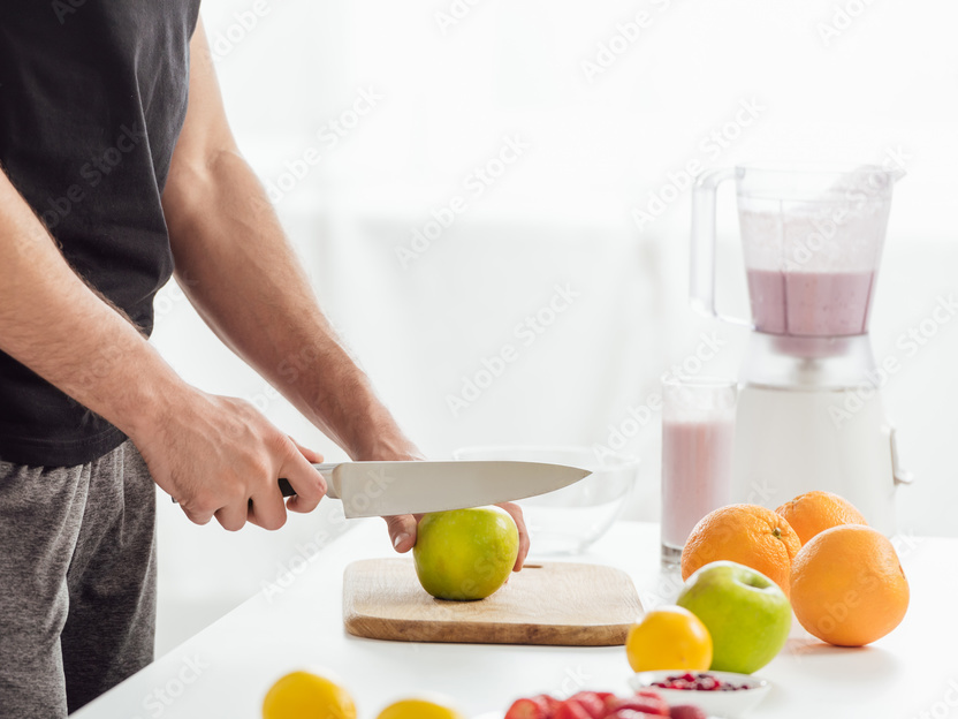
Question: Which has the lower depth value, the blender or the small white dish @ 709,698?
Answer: the small white dish

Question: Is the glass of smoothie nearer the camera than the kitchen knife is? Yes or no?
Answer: no

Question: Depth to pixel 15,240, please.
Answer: roughly 1.19 m

